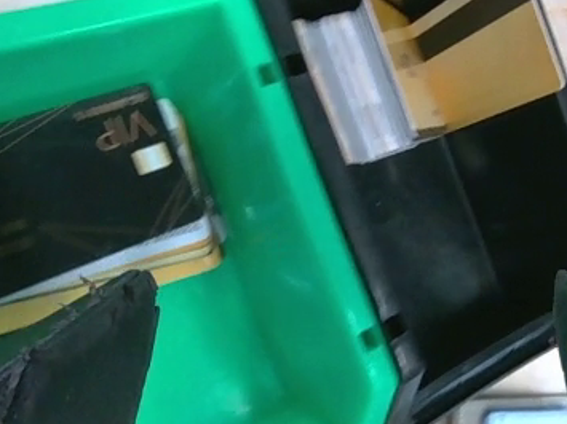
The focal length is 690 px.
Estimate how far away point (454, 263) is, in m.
0.328
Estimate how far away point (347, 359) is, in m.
0.220
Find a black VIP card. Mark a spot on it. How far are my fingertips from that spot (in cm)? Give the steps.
Where the fingertips would meet: pixel (353, 290), depth ≈ 14.9 cm
Black VIP card: pixel (51, 188), depth ≈ 22.8 cm
Ahead = object depth - fingertip depth = 22.8 - 14.9 = 7.9 cm
Right of the fingertips ≈ -10.0 cm
Down from the fingertips ≈ -2.3 cm
Distance = √(ahead² + right² + down²) = √(7.9² + (-10.0)² + (-2.3)²) = 12.9 cm
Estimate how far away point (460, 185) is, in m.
0.335
